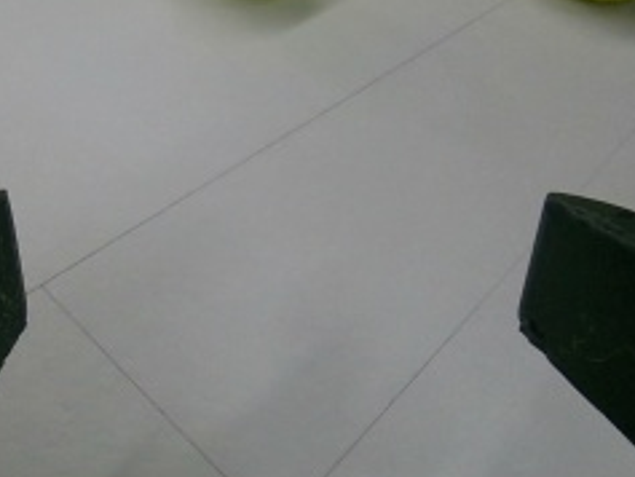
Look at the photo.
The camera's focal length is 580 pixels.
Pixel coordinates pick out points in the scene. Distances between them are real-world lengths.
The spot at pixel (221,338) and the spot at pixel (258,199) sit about 5.7 centimetres from each other.
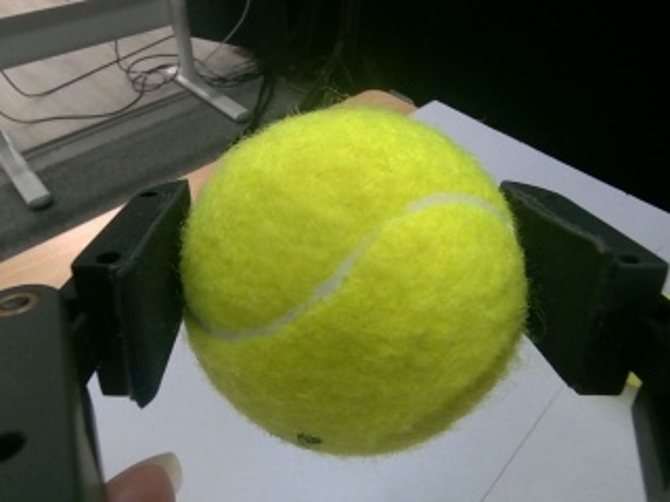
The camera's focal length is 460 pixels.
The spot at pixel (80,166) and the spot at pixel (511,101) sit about 140.7 centimetres from each other.
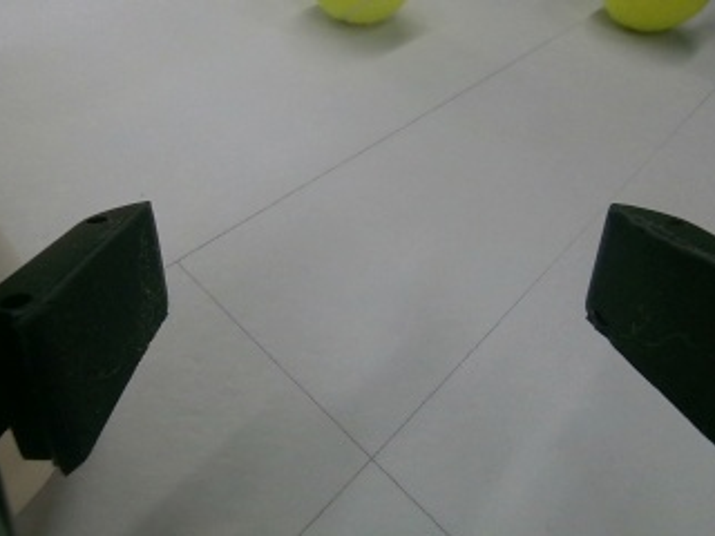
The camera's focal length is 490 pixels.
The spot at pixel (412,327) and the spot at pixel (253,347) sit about 5.1 centimetres from each other.
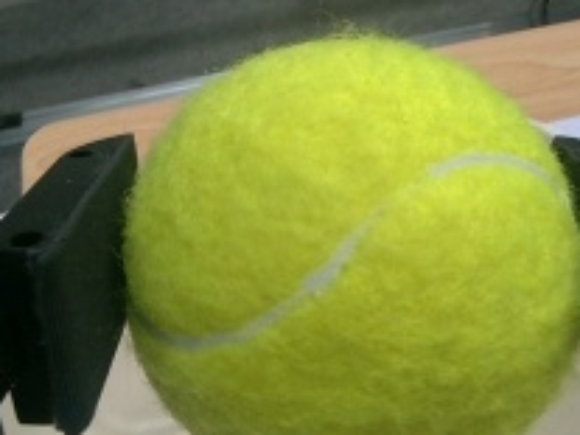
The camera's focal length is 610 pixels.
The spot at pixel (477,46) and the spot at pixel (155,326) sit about 40.7 centimetres from each other.
